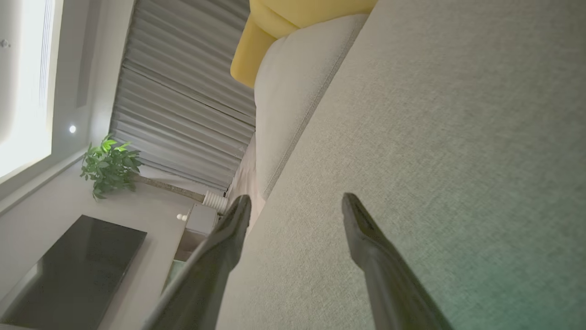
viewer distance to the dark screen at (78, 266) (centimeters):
203.2
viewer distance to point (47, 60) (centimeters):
210.9
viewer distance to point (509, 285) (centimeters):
9.3
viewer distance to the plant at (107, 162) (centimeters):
276.9
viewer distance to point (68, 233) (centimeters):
221.8
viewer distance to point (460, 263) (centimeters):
11.1
